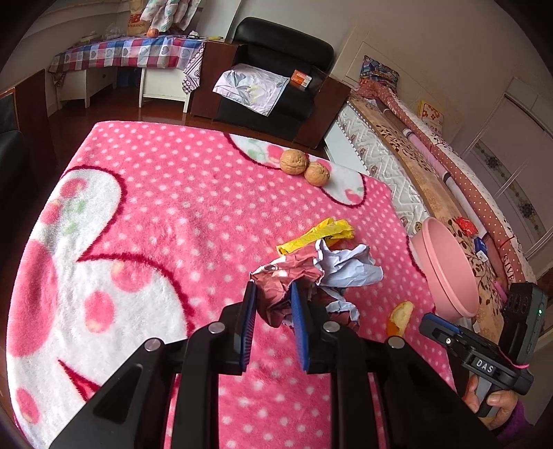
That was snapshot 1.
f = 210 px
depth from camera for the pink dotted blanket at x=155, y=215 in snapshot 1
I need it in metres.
It's about 0.18 m away.
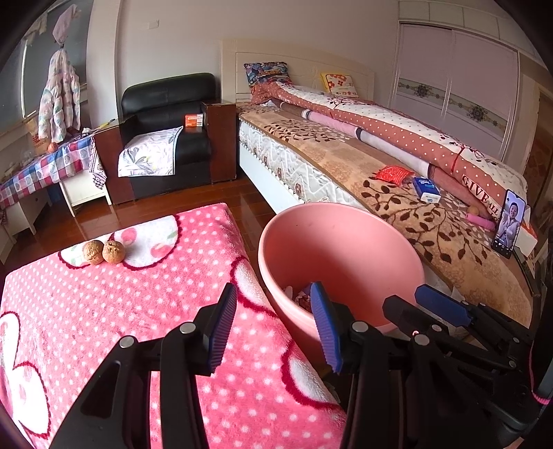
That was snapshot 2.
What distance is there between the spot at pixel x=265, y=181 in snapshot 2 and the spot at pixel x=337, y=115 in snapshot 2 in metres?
About 0.49 m apart.
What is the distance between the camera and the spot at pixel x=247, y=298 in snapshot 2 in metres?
That's 0.22 m.
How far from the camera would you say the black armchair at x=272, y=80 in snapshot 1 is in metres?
The black armchair at x=272, y=80 in snapshot 1 sits about 1.05 m away.
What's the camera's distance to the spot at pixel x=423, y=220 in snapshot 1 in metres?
Approximately 0.60 m.
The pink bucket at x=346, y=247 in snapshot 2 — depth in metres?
About 0.37 m.
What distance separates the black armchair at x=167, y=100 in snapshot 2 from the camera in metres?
1.27 m.
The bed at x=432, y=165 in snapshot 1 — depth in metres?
The bed at x=432, y=165 in snapshot 1 sits about 0.80 m away.
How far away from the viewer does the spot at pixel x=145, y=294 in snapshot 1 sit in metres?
It's 0.14 m away.
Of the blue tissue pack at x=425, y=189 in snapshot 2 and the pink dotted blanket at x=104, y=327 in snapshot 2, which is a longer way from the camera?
The blue tissue pack is the more distant one.
